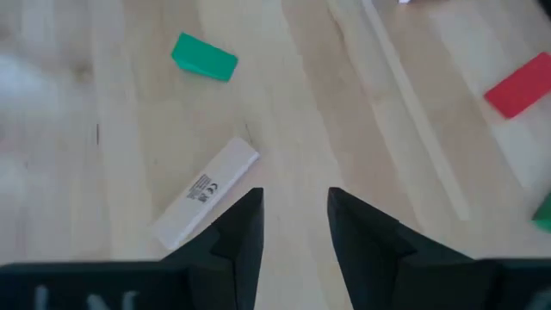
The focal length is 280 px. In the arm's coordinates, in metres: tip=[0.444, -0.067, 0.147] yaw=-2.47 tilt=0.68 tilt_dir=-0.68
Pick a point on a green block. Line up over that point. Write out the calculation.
Green block: pixel (200, 58)
Going straight down, the gripper lands at: (315, 225)
Gap right in the picture: about -0.114 m
Gap up in the picture: about 0.173 m
Picture right, in the arm's axes = (cos(yaw), sin(yaw)) = (cos(-2.47), sin(-2.47)) = (-0.783, -0.622)
Picture up, in the arm's axes = (-sin(yaw), cos(yaw)) = (0.622, -0.783)
Move = gap right * picture right + gap up * picture up = -0.114 * (-0.783, -0.622) + 0.173 * (0.622, -0.783) = (0.197, -0.065) m
Target = tip + move = (0.444, -0.067) + (0.197, -0.065) = (0.641, -0.132) m
Length of the move = sqrt(0.197^2 + (-0.065)^2) = 0.207 m
Already lined up (within 0.02 m)? 0.207 >= 0.02, so no
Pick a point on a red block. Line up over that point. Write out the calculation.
Red block: pixel (523, 89)
Going straight down, the gripper lands at: (315, 225)
Gap right in the picture: about 0.187 m
Gap up in the picture: about 0.113 m
Picture right, in the arm's axes = (cos(yaw), sin(yaw)) = (cos(-2.47), sin(-2.47)) = (-0.783, -0.622)
Picture up, in the arm's axes = (-sin(yaw), cos(yaw)) = (0.622, -0.783)
Move = gap right * picture right + gap up * picture up = 0.187 * (-0.783, -0.622) + 0.113 * (0.622, -0.783) = (-0.076, -0.205) m
Target = tip + move = (0.444, -0.067) + (-0.076, -0.205) = (0.368, -0.272) m
Length of the move = sqrt((-0.076)^2 + (-0.205)^2) = 0.219 m
Already lined up (within 0.02 m)? 0.219 >= 0.02, so no
